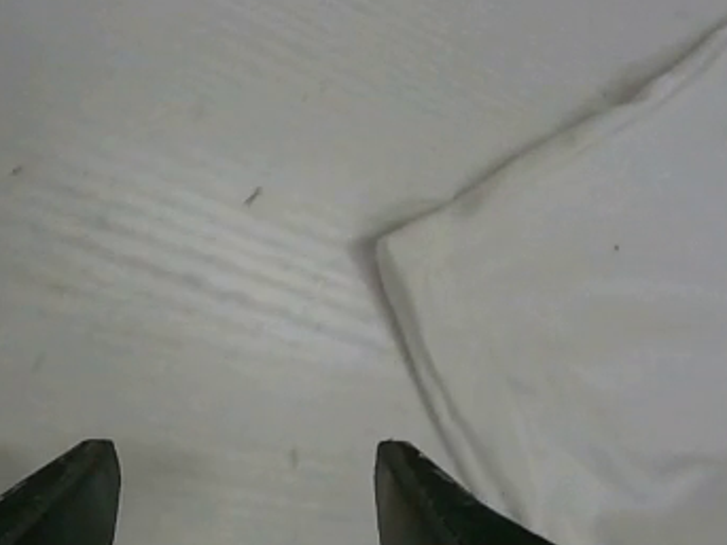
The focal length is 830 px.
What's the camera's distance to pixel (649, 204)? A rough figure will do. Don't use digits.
two hundred sixty-seven millimetres
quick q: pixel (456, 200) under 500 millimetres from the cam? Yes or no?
yes
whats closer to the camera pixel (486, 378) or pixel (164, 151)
pixel (164, 151)
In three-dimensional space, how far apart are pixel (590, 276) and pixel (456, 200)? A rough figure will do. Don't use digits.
fifty-three millimetres
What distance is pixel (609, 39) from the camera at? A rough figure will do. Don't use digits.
two hundred sixty-one millimetres
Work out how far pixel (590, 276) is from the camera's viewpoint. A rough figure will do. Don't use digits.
two hundred fifty-three millimetres
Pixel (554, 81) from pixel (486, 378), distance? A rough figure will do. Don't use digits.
eighty-seven millimetres
